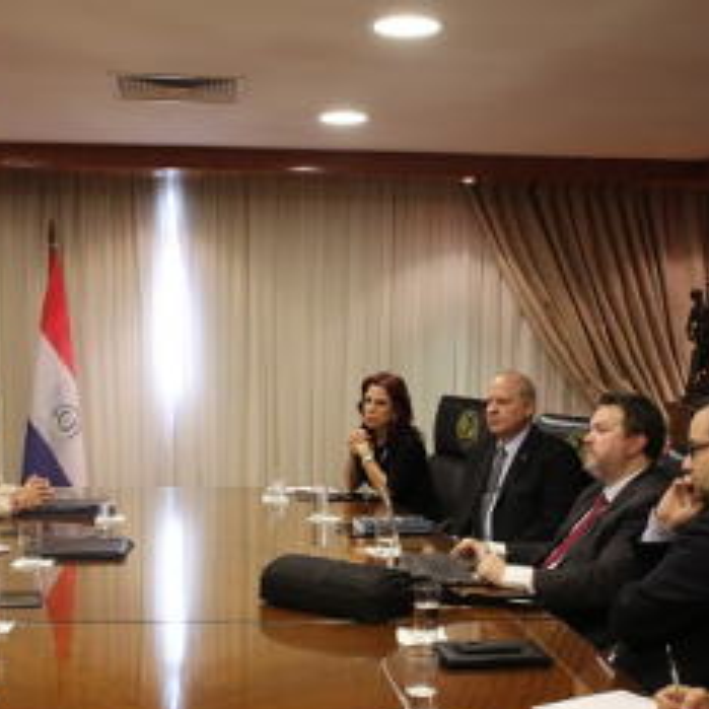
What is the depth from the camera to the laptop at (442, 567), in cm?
334.7
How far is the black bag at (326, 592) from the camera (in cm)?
284.6
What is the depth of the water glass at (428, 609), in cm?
253.7
